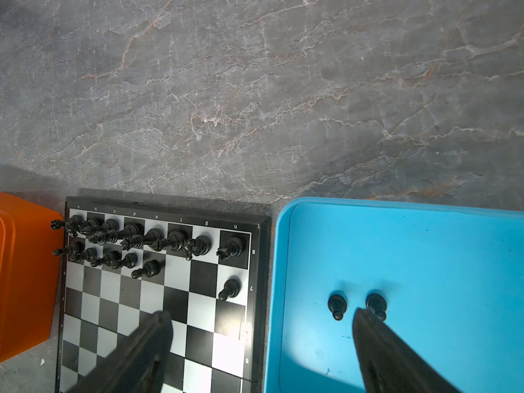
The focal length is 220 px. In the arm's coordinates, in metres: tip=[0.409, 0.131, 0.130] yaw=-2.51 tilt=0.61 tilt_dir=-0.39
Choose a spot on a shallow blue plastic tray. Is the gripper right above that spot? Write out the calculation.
Shallow blue plastic tray: pixel (476, 274)
Spot straight below the gripper: (301, 259)
Error right in the image ≈ 0.128 m
Error up in the image ≈ -0.001 m
Image right, in the arm's axes = (cos(yaw), sin(yaw)) = (cos(-2.51), sin(-2.51)) = (-0.807, -0.590)
Image up, in the arm's axes = (-sin(yaw), cos(yaw)) = (0.590, -0.807)
Move = error right × image right + error up × image up = 0.128 × (-0.807, -0.590) + (-0.001) × (0.590, -0.807) = (-0.104, -0.075) m
New position = tip + move = (0.409, 0.131) + (-0.104, -0.075) = (0.305, 0.056) m
Length of the move = √((-0.104)² + (-0.075)²) = 0.128 m
Lined up (within 0.02 m)? 0.128 ≥ 0.02, so no
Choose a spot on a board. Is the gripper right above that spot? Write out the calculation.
Board: pixel (216, 351)
Spot straight below the gripper: (301, 259)
Error right in the image ≈ -0.080 m
Error up in the image ≈ -0.084 m
Image right, in the arm's axes = (cos(yaw), sin(yaw)) = (cos(-2.51), sin(-2.51)) = (-0.807, -0.590)
Image up, in the arm's axes = (-sin(yaw), cos(yaw)) = (0.590, -0.807)
Move = error right × image right + error up × image up = -0.080 × (-0.807, -0.590) + (-0.084) × (0.590, -0.807) = (0.015, 0.115) m
New position = tip + move = (0.409, 0.131) + (0.015, 0.115) = (0.424, 0.246) m
Length of the move = √(0.015² + 0.115²) = 0.116 m
Lined up (within 0.02 m)? 0.116 ≥ 0.02, so no
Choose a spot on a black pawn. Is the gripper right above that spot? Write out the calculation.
Black pawn: pixel (232, 288)
Spot straight below the gripper: (301, 259)
Error right in the image ≈ -0.059 m
Error up in the image ≈ -0.024 m
Image right, in the arm's axes = (cos(yaw), sin(yaw)) = (cos(-2.51), sin(-2.51)) = (-0.807, -0.590)
Image up, in the arm's axes = (-sin(yaw), cos(yaw)) = (0.590, -0.807)
Move = error right × image right + error up × image up = -0.059 × (-0.807, -0.590) + (-0.024) × (0.590, -0.807) = (0.033, 0.054) m
New position = tip + move = (0.409, 0.131) + (0.033, 0.054) = (0.442, 0.185) m
Length of the move = √(0.033² + 0.054²) = 0.063 m
Lined up (within 0.02 m)? 0.063 ≥ 0.02, so no
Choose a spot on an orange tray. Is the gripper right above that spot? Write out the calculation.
Orange tray: pixel (7, 264)
Spot straight below the gripper: (301, 259)
Error right in the image ≈ -0.340 m
Error up in the image ≈ -0.018 m
Image right, in the arm's axes = (cos(yaw), sin(yaw)) = (cos(-2.51), sin(-2.51)) = (-0.807, -0.590)
Image up, in the arm's axes = (-sin(yaw), cos(yaw)) = (0.590, -0.807)
Move = error right × image right + error up × image up = -0.340 × (-0.807, -0.590) + (-0.018) × (0.590, -0.807) = (0.264, 0.215) m
New position = tip + move = (0.409, 0.131) + (0.264, 0.215) = (0.673, 0.346) m
Length of the move = √(0.264² + 0.215²) = 0.340 m
Lined up (within 0.02 m)? 0.340 ≥ 0.02, so no
